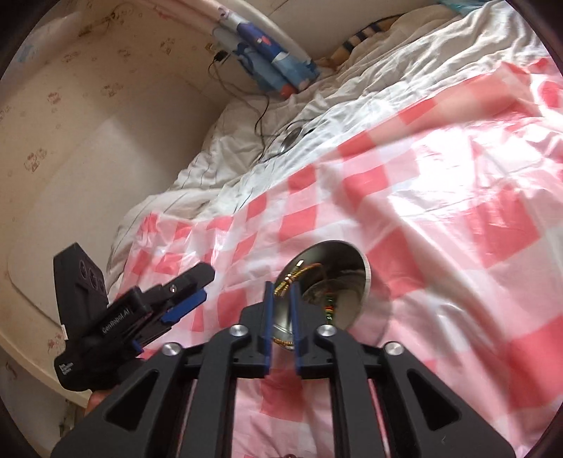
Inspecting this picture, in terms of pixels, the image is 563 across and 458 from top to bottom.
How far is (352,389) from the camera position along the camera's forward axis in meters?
0.047

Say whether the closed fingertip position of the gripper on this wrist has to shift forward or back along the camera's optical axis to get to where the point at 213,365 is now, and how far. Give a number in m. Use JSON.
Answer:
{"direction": "back", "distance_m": 0.072}

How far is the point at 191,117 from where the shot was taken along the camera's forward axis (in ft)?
3.110

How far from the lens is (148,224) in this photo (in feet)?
1.468

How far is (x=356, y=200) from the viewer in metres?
0.230

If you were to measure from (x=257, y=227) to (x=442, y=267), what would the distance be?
0.981 feet

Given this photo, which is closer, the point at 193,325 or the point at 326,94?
the point at 193,325

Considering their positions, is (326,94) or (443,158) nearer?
(443,158)

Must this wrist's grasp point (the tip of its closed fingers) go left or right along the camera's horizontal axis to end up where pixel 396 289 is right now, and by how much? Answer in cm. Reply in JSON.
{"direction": "right", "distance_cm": 9.1}

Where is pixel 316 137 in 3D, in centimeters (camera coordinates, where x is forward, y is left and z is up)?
(45.3, -7.5, 22.3)

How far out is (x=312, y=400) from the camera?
14.1 cm

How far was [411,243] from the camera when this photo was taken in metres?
0.149

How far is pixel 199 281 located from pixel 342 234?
0.519 ft

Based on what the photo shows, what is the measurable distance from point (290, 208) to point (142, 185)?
745 millimetres

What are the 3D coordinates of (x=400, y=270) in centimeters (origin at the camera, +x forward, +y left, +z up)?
(15.7, -9.6, -2.8)

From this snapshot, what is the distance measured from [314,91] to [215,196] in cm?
49.8

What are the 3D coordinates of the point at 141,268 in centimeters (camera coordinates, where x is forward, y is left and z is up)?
(41.0, 32.0, -7.3)

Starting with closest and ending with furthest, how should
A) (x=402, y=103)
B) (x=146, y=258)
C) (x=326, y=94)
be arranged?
1. (x=402, y=103)
2. (x=146, y=258)
3. (x=326, y=94)

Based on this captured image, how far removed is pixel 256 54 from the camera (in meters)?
0.592

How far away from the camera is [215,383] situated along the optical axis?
5.0 cm

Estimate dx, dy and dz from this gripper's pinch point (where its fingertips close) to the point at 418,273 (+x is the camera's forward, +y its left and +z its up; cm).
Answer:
(1.1, -10.2, 0.8)

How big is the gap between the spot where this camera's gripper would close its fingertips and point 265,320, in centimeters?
4.4

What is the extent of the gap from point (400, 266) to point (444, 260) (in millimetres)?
42

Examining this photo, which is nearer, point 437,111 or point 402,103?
point 437,111

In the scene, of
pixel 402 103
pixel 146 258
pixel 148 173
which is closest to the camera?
pixel 402 103

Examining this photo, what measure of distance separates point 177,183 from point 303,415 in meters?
0.669

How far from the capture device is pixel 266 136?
2.369ft
